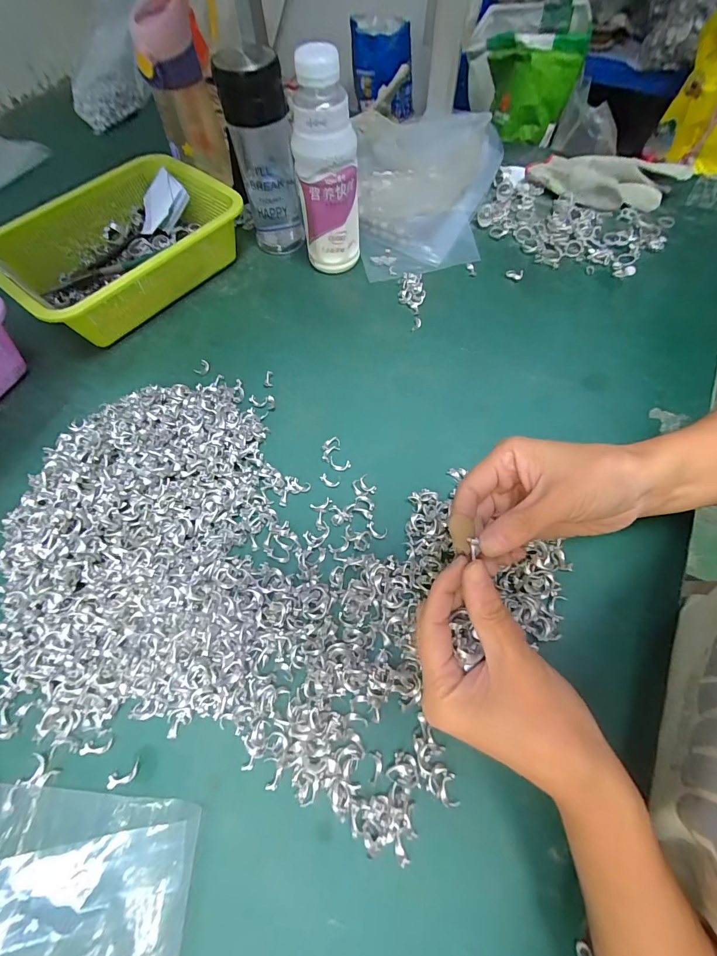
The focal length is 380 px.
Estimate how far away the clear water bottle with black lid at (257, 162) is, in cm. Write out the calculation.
Edge pixels: (240, 46), (291, 251)
True size ~ 25.2 cm
Apparent size = sqrt((291 - 240)**2 + (251 - 46)**2) = 211 px
Depth = focal length * true size / apparent size = 380 * 25.2 / 211 = 45.4 cm
